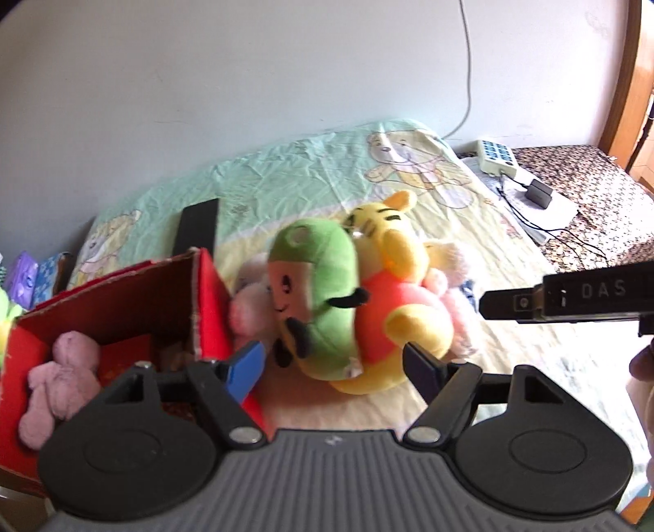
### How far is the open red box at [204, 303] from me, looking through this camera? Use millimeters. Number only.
246

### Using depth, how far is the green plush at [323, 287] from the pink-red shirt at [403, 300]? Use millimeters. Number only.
66

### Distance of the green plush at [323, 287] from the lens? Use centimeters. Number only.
21.4

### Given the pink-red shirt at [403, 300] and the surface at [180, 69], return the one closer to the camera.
pink-red shirt at [403, 300]

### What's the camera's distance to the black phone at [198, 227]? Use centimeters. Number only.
47.3

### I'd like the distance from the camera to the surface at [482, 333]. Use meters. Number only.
0.325

